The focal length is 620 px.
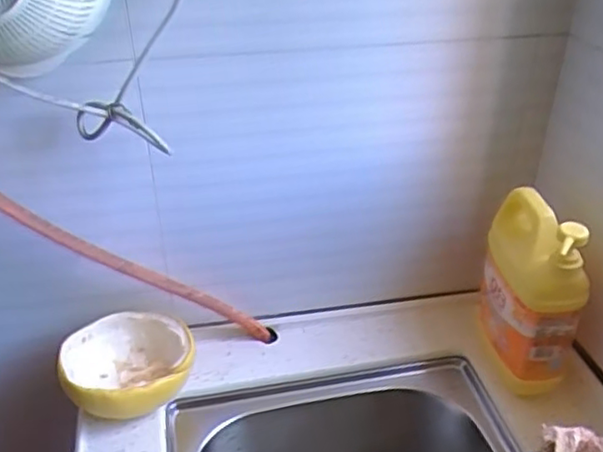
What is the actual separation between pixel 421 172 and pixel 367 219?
0.295ft

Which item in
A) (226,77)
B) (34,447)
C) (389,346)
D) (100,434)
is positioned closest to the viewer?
(226,77)

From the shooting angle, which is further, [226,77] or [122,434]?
[122,434]

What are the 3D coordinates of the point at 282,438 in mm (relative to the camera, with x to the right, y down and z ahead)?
(-24, 267, 787)

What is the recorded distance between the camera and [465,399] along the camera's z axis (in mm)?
762

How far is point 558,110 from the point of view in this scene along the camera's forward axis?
2.349 feet

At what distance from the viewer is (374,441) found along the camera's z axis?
2.646 feet

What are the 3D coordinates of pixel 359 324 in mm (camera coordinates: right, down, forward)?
(77, 132, 833)

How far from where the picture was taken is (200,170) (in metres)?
0.691

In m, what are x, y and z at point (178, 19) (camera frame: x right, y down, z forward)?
(-0.114, -0.191, 0.579)

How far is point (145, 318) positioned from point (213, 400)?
128 mm

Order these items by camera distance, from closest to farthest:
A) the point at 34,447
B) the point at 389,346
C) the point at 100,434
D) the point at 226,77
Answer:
the point at 226,77 < the point at 100,434 < the point at 389,346 < the point at 34,447

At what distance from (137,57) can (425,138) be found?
13.17 inches

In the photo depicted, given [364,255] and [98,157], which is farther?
[364,255]

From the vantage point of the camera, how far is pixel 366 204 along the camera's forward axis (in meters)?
0.775

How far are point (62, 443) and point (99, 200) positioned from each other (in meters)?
0.417

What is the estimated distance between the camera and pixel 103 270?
0.742 metres

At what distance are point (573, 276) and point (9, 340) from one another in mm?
658

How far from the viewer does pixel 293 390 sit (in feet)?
2.523

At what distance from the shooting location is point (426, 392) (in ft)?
2.507

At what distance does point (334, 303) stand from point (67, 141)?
1.302 ft

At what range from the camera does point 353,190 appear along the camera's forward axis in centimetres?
76.1

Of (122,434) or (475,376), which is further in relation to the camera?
(475,376)
